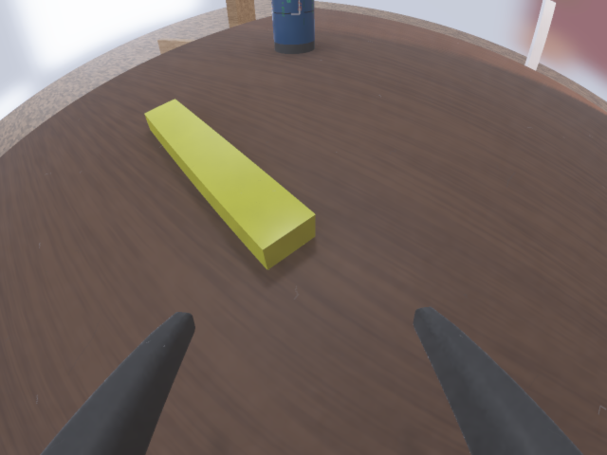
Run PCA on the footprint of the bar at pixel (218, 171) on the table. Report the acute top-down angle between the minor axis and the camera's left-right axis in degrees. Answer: 39°.
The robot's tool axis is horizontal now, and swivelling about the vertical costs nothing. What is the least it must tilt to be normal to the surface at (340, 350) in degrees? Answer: 90°.
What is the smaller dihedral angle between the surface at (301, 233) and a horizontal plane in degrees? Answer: 90°.
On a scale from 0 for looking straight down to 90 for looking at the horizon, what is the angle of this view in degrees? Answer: 39°.
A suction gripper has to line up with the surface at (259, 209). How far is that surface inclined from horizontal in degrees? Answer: 0°.
